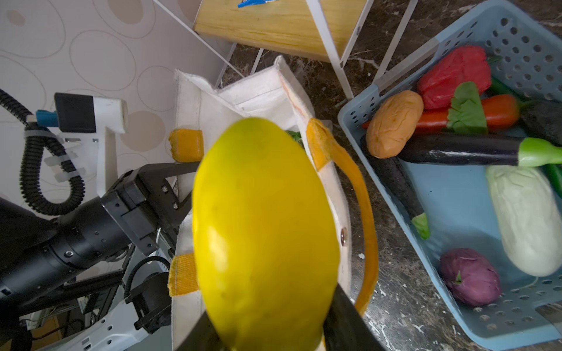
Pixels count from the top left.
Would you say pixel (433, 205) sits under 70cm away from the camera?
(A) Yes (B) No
A
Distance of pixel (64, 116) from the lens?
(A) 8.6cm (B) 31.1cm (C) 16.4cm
C
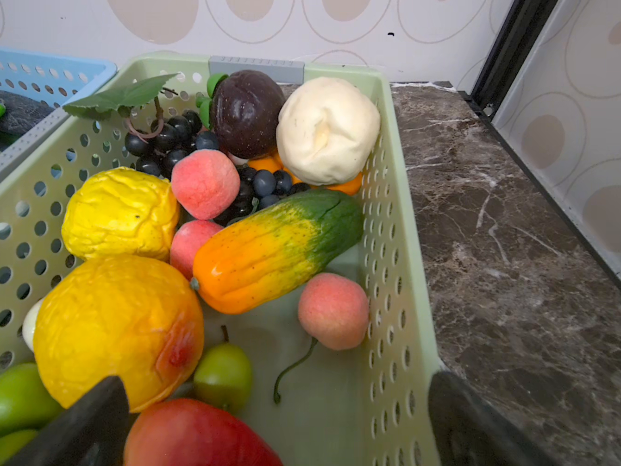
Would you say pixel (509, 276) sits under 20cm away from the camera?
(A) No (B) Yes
A
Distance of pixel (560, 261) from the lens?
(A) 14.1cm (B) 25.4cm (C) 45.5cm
B
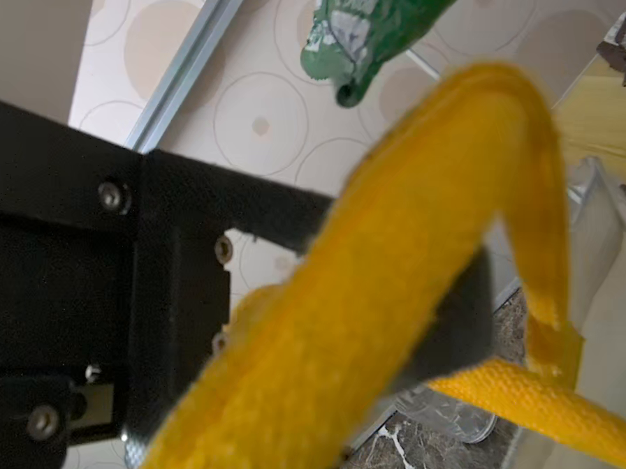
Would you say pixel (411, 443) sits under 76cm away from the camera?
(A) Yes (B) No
A
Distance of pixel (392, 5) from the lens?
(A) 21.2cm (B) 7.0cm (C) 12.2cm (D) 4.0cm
C
